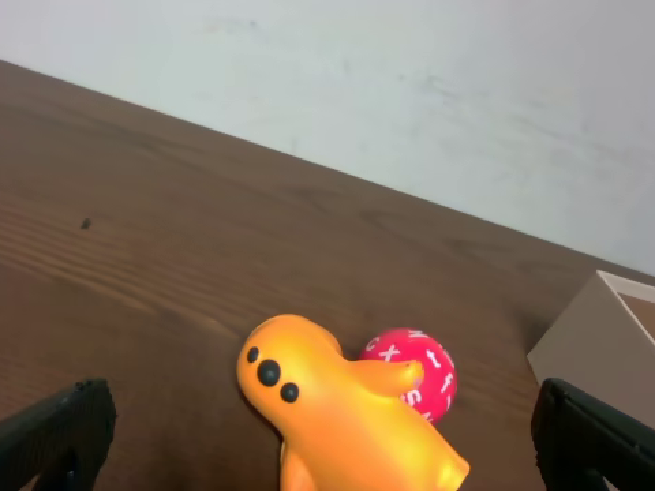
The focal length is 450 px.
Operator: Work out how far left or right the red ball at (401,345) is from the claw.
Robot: 0.054 m to the right
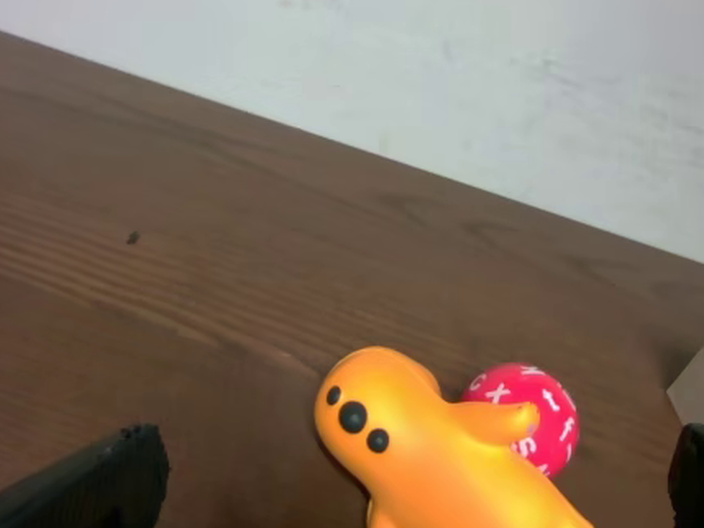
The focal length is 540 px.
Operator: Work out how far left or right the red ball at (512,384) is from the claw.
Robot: 0.054 m to the right
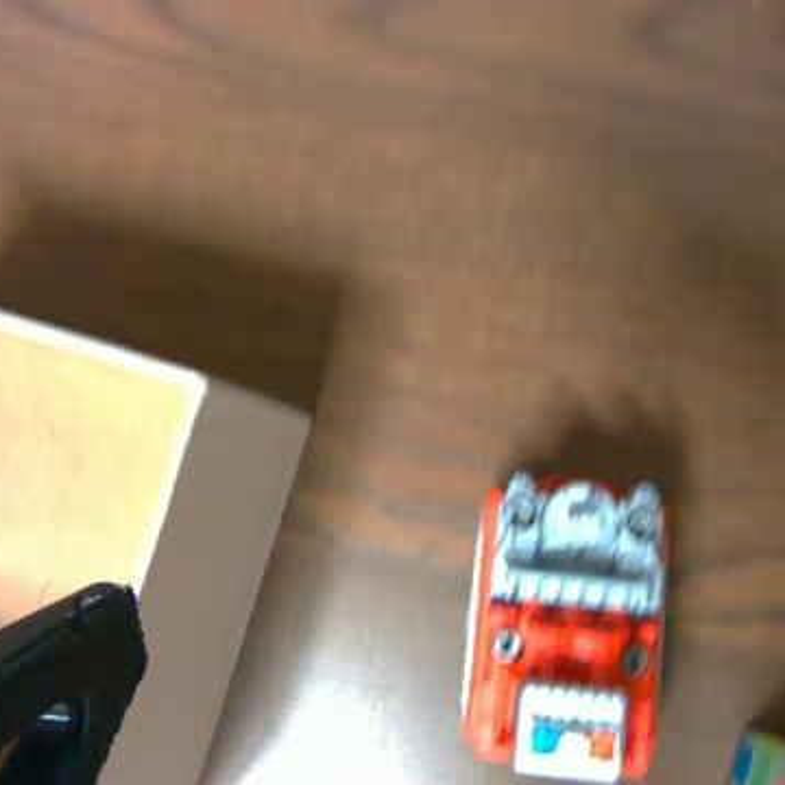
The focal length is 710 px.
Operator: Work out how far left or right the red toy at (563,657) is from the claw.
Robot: 0.029 m to the right
